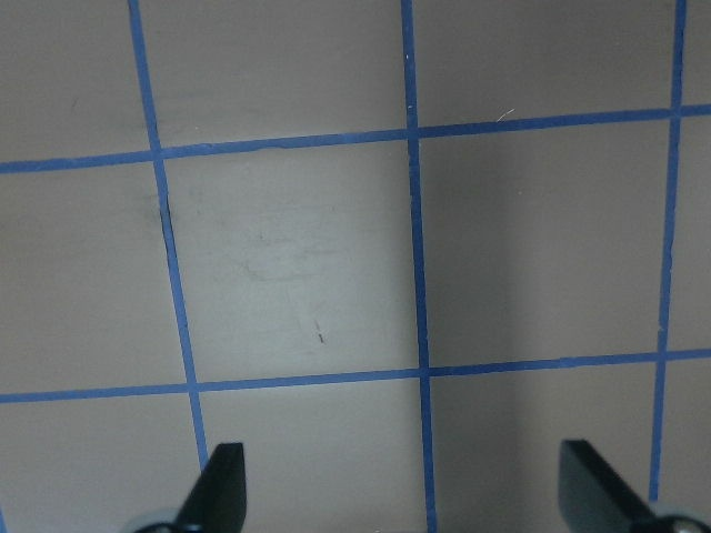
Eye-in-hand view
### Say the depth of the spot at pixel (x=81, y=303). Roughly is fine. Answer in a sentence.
The distance from the camera to the spot at pixel (x=81, y=303) is 20 in.

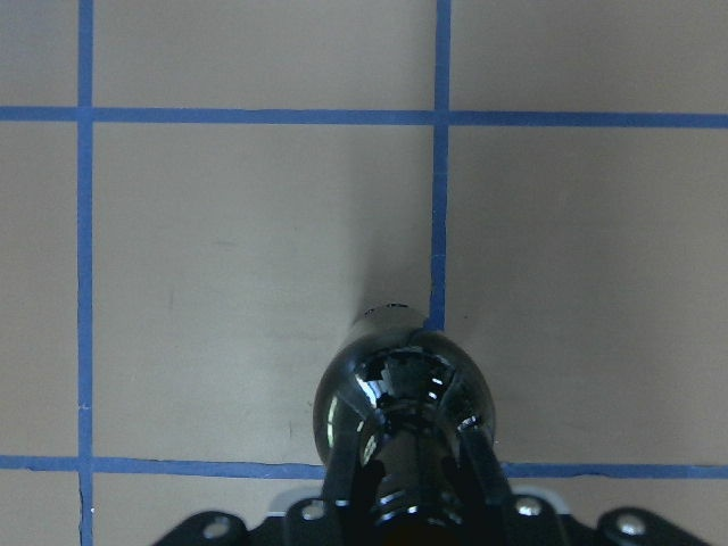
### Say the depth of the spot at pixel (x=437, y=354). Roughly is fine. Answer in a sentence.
The distance from the camera to the spot at pixel (x=437, y=354) is 8 in.

